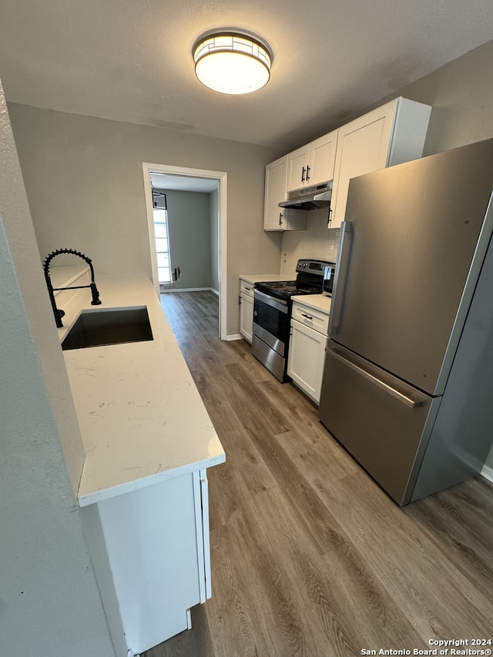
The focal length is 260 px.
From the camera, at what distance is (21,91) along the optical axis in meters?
2.14

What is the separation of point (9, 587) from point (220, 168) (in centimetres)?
357

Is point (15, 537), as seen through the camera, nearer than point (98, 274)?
Yes

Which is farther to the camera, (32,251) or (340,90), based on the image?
(340,90)

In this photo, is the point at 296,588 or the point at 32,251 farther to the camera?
the point at 296,588

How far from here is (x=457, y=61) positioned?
163 cm

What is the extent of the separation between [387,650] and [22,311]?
63.1 inches

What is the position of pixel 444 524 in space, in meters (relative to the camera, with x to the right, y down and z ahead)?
(1.06, 1.05, 1.41)

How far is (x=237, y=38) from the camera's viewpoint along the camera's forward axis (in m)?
1.48

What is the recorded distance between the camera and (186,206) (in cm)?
666

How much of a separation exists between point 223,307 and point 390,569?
3034 millimetres

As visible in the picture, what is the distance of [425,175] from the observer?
1208 mm

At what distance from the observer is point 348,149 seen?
6.73 feet

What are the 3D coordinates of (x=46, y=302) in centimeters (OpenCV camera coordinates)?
(-38, -5, 51)

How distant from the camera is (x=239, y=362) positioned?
3189mm

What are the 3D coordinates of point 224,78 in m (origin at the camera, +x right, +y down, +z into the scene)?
(-0.13, -1.52, 1.61)

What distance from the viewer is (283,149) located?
10.9 ft

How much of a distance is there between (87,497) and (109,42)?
2.35 metres

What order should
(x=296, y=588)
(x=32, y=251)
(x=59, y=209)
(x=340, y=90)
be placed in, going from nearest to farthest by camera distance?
(x=32, y=251) → (x=296, y=588) → (x=340, y=90) → (x=59, y=209)

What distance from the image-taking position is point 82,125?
8.39 ft

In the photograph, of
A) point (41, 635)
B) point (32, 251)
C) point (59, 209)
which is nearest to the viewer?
point (32, 251)

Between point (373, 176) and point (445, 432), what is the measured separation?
142 cm

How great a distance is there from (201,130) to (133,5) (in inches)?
63.6
